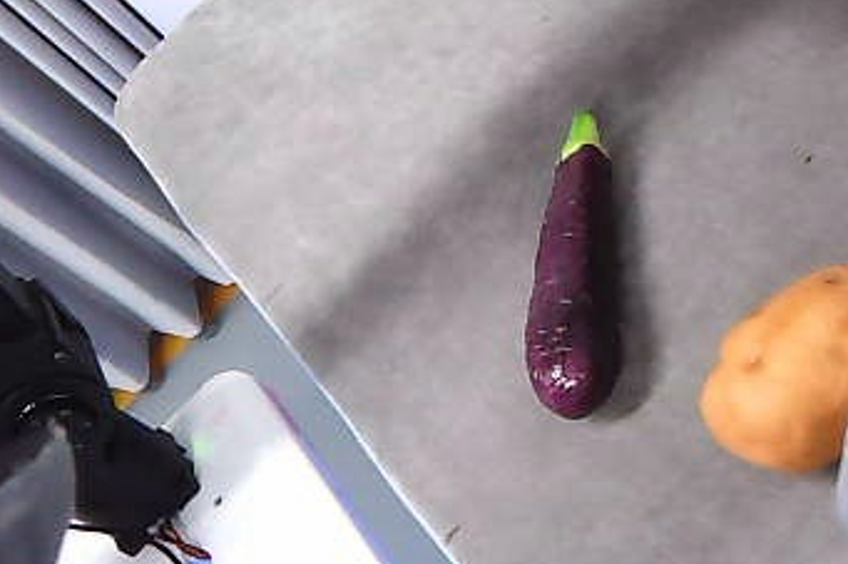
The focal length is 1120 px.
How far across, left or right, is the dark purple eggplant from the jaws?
right: 1.8 inches
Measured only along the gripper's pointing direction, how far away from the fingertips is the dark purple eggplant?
13.7 inches
